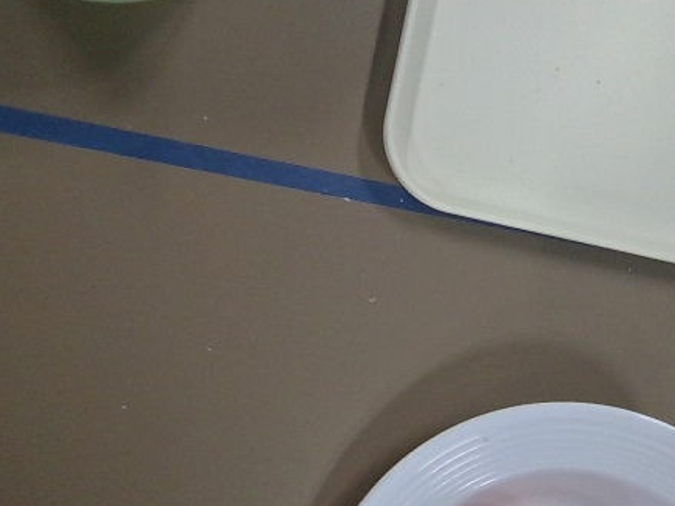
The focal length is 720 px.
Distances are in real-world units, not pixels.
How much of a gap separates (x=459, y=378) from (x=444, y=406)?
0.048ft

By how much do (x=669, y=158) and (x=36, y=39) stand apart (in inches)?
11.31

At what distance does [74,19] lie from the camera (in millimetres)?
280

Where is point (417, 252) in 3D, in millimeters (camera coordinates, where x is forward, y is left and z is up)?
(321, -36, 0)

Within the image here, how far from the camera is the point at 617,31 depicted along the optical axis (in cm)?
33.4

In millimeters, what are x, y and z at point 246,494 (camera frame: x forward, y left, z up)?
(309, 39, -104)

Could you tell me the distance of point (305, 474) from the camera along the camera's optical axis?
314mm

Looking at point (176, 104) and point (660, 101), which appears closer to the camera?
point (176, 104)

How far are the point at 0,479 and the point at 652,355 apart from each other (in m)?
0.30

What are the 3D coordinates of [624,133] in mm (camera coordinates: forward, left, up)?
(339, -136, 57)

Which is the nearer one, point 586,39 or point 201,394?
point 201,394

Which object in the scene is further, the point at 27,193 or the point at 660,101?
the point at 660,101

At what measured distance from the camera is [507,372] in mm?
336

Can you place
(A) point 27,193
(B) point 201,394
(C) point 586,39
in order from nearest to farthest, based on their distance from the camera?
1. (A) point 27,193
2. (B) point 201,394
3. (C) point 586,39

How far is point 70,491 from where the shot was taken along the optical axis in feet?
0.96

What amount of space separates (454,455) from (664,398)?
0.13 metres

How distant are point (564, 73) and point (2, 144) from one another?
24.2 centimetres

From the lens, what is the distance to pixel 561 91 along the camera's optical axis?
0.33 m

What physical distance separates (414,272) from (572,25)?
0.14 meters

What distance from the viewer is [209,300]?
0.984 feet

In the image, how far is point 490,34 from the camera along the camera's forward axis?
318mm

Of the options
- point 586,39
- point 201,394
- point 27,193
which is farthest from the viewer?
point 586,39

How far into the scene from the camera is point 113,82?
11.22 inches
